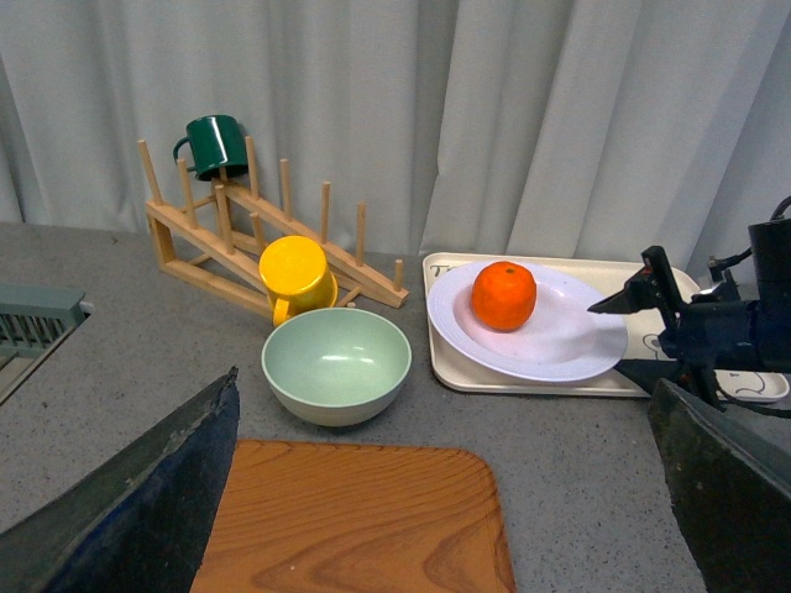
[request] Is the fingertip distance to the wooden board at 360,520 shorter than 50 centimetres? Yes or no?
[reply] yes
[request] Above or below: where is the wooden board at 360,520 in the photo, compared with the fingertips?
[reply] below
